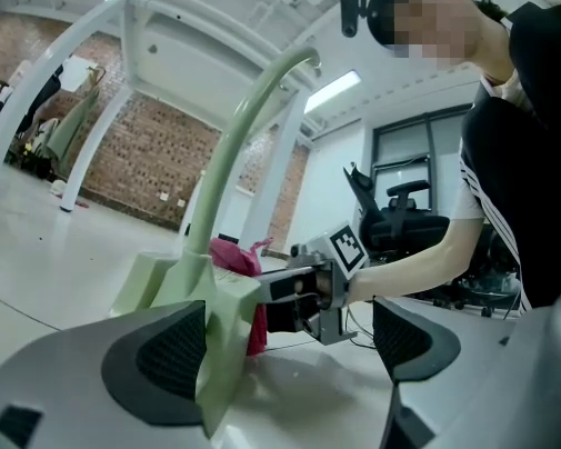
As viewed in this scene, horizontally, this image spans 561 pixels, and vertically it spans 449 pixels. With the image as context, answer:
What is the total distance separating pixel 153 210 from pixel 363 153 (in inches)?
123.37

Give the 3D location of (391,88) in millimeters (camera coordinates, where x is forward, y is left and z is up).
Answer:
(1834, -1719, 2139)

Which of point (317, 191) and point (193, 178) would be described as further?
point (317, 191)

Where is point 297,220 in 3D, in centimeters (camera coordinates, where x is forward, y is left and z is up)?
(310.0, -31.1, 7.2)

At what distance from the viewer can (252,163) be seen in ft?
9.021

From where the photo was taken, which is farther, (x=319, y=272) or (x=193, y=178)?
(x=193, y=178)

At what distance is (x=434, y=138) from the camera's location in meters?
1.660

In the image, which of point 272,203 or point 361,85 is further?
point 361,85

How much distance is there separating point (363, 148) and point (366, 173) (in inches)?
16.86

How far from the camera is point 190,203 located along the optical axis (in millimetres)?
1869

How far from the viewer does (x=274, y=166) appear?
451 millimetres

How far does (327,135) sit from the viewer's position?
3.167m

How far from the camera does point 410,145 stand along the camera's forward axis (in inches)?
78.28

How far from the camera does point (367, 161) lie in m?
2.337

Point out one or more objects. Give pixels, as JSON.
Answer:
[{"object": "brush", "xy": [211, 300]}]

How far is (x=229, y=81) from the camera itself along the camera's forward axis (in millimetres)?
518

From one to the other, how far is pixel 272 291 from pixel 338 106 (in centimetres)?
347.9

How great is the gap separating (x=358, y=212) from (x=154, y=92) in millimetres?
2374
